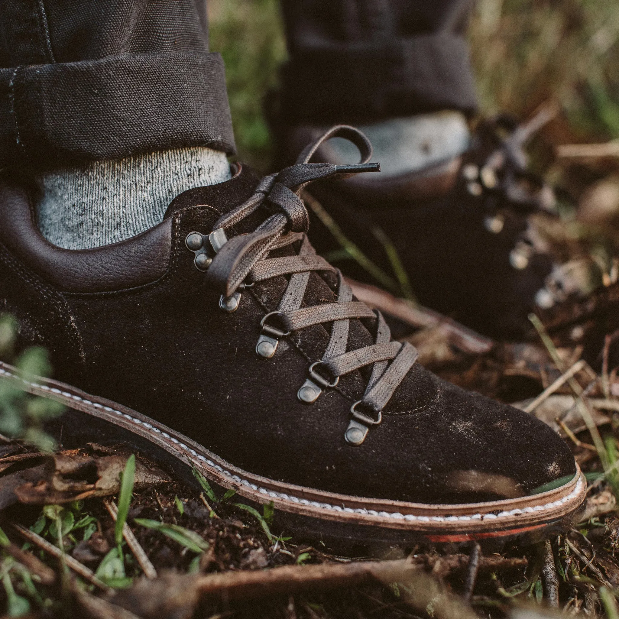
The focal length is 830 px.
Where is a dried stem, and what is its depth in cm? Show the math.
Pixel: (575, 392)
Edge pixels: (533, 314), (617, 493)
Span in the image = √((617 - 533)² + (493 - 314)²) = 198 px
True span ≈ 9.5 cm
Depth = focal length · true span / span in the image = 830 · 9.5 / 198 = 39.8 cm
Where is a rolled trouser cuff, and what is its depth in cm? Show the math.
Pixel: (378, 79)
Edge pixels: (283, 88), (471, 72)
Span in the image = √((471 - 283)² + (88 - 72)²) = 189 px
True span ≈ 11.7 cm
Depth = focal length · true span / span in the image = 830 · 11.7 / 189 = 51.4 cm
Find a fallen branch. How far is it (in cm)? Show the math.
Pixel: (292, 579)
Edge pixels: (116, 598), (524, 561)
Span in the image = √((524 - 116)² + (598 - 561)²) = 410 px
True span ≈ 14.4 cm
Depth = focal length · true span / span in the image = 830 · 14.4 / 410 = 29.2 cm
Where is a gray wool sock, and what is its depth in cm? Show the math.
Pixel: (121, 195)
Edge pixels: (39, 221), (226, 160)
Span in the image = √((226 - 39)² + (221 - 160)²) = 197 px
True span ≈ 8.4 cm
Depth = focal length · true span / span in the image = 830 · 8.4 / 197 = 35.4 cm
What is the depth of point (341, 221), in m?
0.515
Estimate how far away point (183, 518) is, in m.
0.320
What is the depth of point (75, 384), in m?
0.354
